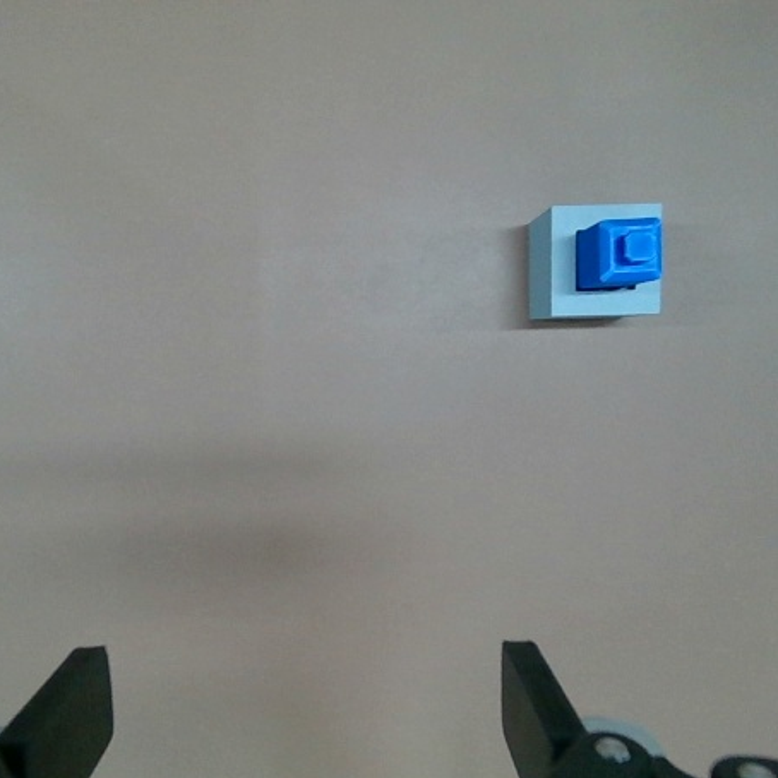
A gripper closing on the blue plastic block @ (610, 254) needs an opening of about 6.5 cm.
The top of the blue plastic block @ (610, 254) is 13.5 cm above the table.
